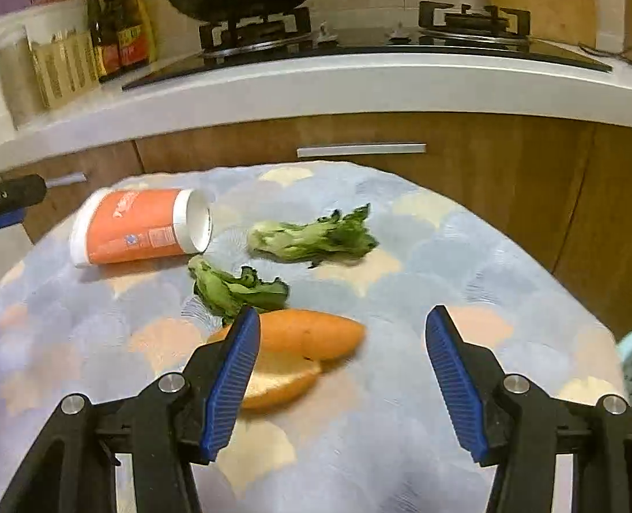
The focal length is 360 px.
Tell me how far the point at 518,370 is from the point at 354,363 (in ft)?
0.316

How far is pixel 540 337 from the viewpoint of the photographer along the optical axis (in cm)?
18.5

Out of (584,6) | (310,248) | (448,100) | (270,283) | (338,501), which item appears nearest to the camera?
(338,501)

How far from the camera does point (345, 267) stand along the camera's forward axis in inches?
10.04

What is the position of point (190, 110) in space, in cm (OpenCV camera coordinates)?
(-14.7, -16.2, 36.3)

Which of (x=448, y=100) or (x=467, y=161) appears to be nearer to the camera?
(x=448, y=100)

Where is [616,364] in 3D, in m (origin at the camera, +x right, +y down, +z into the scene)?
(0.189, 0.075, 0.159)

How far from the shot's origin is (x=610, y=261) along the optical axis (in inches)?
17.09

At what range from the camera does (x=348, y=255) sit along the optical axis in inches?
10.36

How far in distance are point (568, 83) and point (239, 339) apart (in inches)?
15.82

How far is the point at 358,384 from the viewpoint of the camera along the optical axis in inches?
7.34

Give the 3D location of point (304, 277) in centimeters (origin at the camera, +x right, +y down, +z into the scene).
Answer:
(-0.8, 1.5, 25.3)

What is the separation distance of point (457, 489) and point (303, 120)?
14.13 inches

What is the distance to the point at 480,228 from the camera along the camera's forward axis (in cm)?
26.6

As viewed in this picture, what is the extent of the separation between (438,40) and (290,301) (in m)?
0.418

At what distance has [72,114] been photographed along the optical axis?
1.310 feet

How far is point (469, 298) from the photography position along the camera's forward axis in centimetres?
21.8

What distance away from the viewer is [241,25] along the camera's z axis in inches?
22.14

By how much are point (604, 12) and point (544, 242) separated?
0.757m

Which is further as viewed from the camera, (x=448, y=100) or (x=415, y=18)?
(x=415, y=18)

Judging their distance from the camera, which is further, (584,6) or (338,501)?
(584,6)

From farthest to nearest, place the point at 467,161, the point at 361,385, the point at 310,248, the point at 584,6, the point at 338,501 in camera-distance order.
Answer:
the point at 584,6
the point at 467,161
the point at 310,248
the point at 361,385
the point at 338,501

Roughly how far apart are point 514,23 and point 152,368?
746mm
